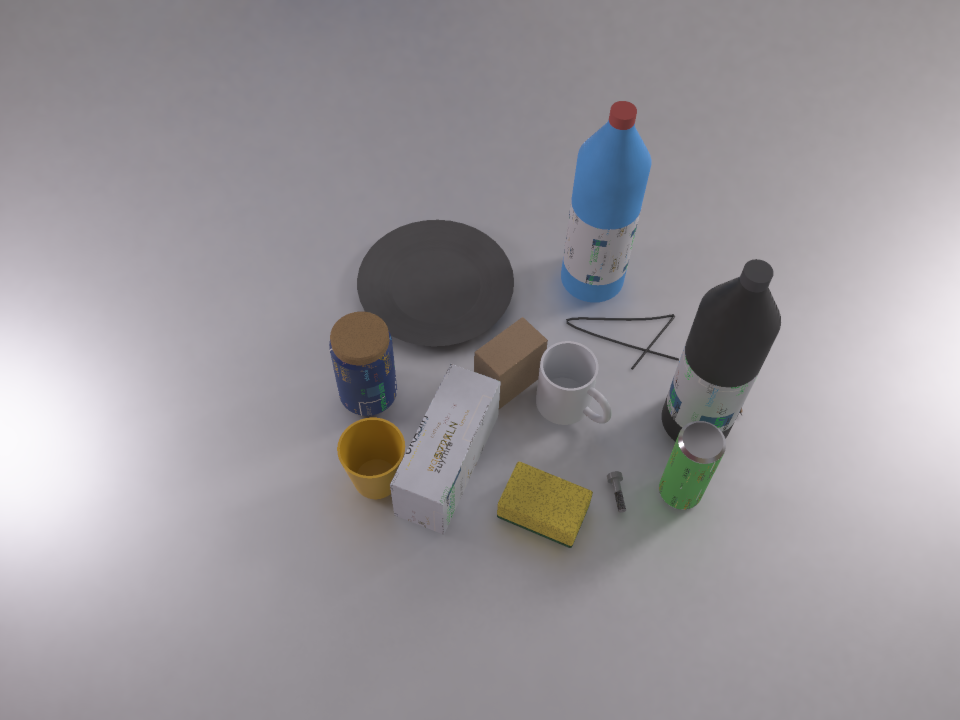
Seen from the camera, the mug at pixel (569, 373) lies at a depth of 1.27m.
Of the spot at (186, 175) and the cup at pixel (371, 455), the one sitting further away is the spot at (186, 175).
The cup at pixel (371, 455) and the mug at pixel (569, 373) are 0.27m apart.
